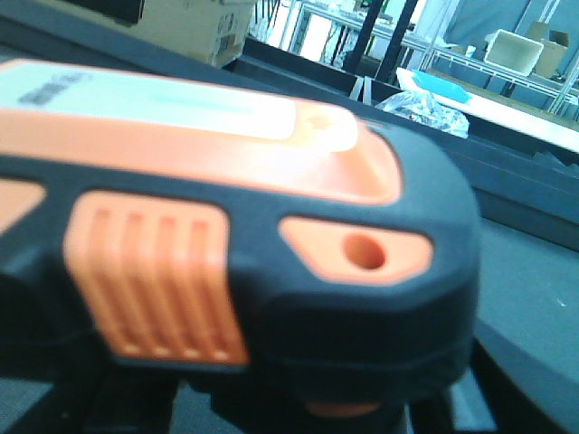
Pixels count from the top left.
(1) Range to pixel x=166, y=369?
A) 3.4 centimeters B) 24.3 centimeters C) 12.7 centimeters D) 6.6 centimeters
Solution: D
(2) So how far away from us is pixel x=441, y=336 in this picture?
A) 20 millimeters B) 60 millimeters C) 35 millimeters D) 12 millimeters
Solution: B
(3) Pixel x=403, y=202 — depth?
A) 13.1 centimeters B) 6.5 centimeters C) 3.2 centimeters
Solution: B
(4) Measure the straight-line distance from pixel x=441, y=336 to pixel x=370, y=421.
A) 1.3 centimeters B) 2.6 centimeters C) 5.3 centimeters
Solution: B
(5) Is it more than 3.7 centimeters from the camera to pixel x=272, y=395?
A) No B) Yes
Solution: B
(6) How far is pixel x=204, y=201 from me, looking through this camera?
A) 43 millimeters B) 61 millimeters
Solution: B
